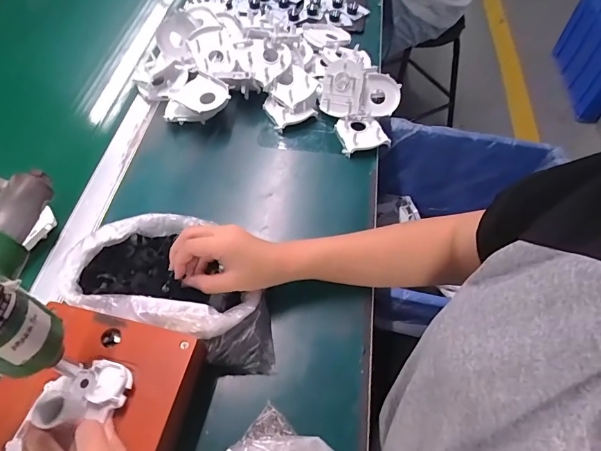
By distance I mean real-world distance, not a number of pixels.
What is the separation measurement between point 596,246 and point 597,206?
1.02 inches

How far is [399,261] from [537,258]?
0.525ft

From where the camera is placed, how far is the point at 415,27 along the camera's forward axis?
3.648 feet

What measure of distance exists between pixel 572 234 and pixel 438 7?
1.00m

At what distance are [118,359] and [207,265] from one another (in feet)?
0.42

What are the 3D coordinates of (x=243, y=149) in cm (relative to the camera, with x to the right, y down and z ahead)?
(-8.4, -11.3, 59.9)

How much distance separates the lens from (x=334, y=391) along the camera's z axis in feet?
1.37

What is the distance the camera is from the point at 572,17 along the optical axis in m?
1.44

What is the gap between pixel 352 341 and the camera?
448mm

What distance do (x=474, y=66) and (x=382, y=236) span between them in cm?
114.7

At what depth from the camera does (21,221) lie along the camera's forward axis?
0.26 metres

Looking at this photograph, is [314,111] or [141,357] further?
[314,111]

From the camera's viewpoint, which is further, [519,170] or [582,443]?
[519,170]

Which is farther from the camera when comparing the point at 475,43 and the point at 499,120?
the point at 499,120

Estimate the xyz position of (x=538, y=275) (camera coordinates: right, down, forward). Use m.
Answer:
(0.160, 0.034, 0.273)

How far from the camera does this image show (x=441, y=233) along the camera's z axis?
43.6cm

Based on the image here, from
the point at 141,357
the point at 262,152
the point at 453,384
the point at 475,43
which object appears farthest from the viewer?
the point at 475,43

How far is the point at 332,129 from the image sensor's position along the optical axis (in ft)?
2.01

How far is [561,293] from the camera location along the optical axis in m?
0.25

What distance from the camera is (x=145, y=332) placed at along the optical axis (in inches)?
14.63

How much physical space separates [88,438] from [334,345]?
24.9 cm

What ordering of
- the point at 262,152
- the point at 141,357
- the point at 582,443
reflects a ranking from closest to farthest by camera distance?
the point at 582,443, the point at 141,357, the point at 262,152

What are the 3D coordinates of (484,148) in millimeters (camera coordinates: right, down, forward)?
(374, -157, 825)
